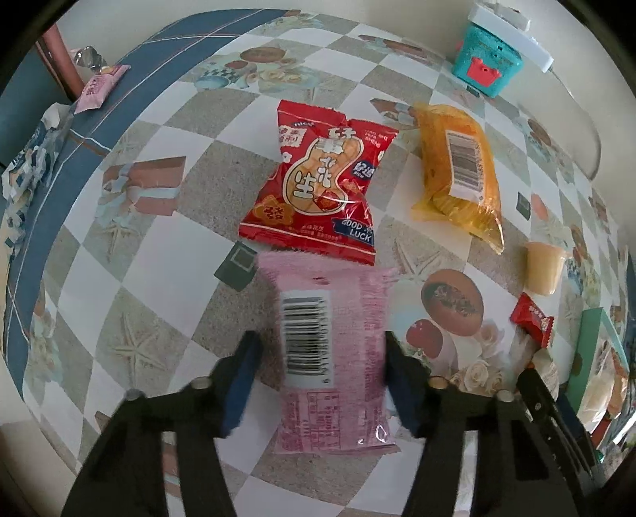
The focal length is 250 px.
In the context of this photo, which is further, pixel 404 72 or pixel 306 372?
pixel 404 72

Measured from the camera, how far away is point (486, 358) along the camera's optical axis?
13.0cm

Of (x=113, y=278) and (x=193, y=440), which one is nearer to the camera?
(x=193, y=440)

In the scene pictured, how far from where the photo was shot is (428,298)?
13.6 centimetres

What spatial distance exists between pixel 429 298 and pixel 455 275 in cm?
2.6

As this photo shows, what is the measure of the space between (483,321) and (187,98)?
0.306m

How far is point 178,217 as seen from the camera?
136 millimetres

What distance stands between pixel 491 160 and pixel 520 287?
3.94 inches

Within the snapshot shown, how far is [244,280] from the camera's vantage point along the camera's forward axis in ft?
0.430

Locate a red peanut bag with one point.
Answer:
(318, 186)

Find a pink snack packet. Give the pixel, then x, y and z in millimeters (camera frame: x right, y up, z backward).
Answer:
(350,318), at (14, -18, -99)

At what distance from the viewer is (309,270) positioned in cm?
10.3

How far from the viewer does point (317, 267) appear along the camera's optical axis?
0.104m

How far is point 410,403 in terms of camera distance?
0.072 metres

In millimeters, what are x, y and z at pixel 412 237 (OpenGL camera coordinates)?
(59, 22, -143)

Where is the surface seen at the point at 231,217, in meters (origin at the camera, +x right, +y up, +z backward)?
(-0.051, 0.033, -0.138)

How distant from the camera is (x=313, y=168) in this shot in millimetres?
101

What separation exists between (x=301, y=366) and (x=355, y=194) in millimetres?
85

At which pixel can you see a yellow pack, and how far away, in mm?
(456, 167), 113 mm
